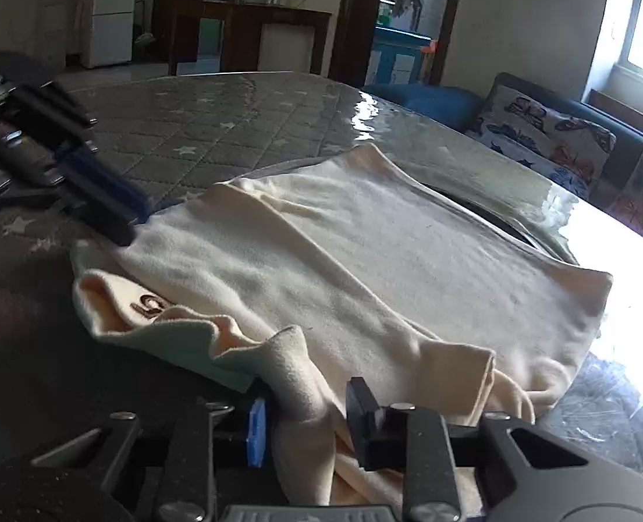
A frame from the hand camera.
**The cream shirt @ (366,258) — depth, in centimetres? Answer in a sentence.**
Looking through the camera, the cream shirt @ (366,258) is about 29.9 centimetres away.

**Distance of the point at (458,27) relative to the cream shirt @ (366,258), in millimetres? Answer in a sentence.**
As the crow flies, the cream shirt @ (366,258) to the point at (458,27) is 2220 millimetres.

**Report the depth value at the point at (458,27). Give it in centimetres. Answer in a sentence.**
Measured from the camera, the point at (458,27) is 199.5 centimetres away.

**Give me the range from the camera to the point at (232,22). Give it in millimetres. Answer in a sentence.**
From where the picture was taken, the point at (232,22) is about 2461 millimetres away.

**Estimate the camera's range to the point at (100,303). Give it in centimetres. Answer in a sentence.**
The point at (100,303) is at a depth of 18.3 centimetres.

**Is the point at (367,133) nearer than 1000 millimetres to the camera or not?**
yes

